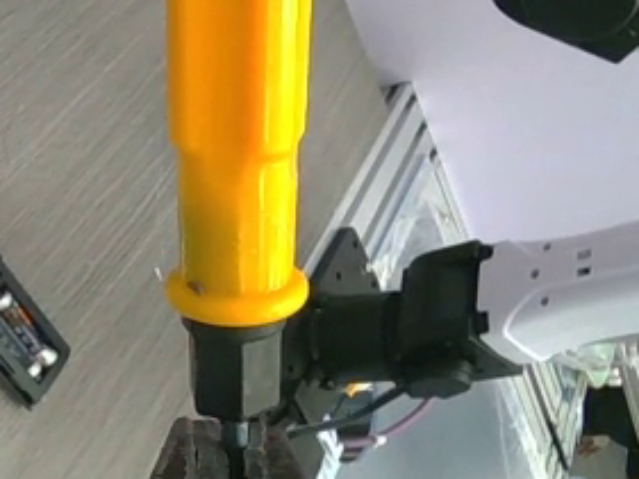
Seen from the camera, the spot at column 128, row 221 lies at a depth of 0.488 m.
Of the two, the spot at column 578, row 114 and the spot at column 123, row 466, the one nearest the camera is the spot at column 123, row 466.
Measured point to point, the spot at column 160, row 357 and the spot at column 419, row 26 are 0.450 m apart.
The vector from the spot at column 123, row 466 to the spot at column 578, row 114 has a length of 0.546 m.
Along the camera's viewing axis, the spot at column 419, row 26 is 0.822 m out.
